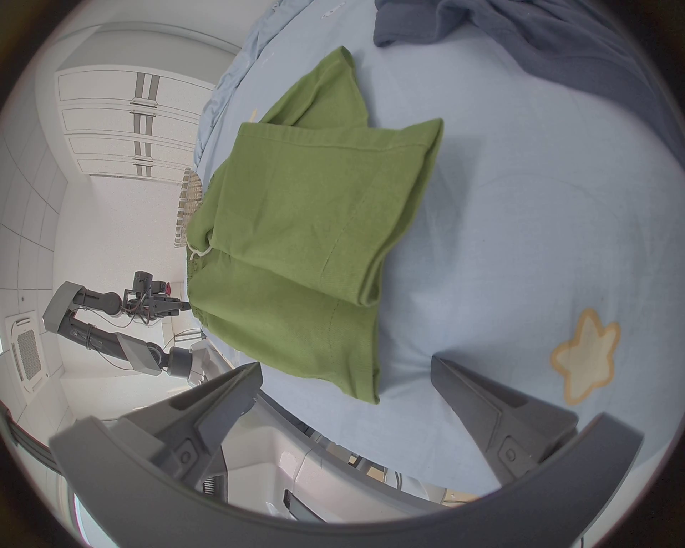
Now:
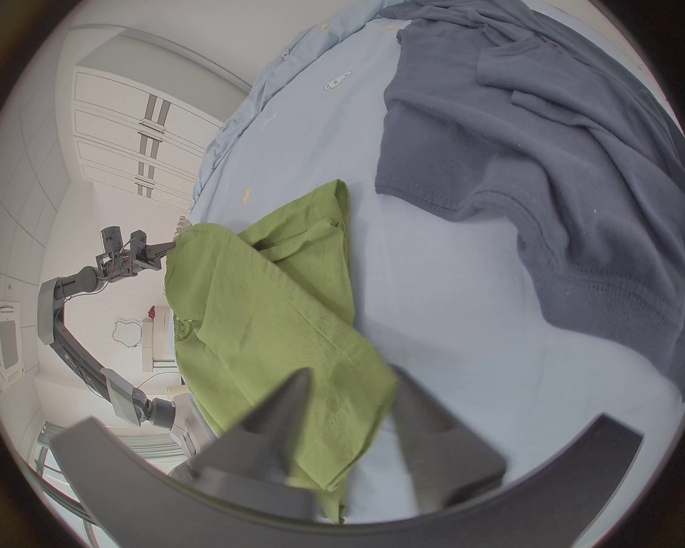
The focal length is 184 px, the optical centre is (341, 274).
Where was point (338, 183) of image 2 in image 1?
[343, 48]
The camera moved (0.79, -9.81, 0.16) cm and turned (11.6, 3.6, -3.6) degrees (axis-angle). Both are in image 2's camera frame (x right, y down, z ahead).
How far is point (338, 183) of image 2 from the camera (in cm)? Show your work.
Match in image 1: (343, 48)
Lens distortion: too large to triangulate
Depth by eye ≈ 12.2 cm
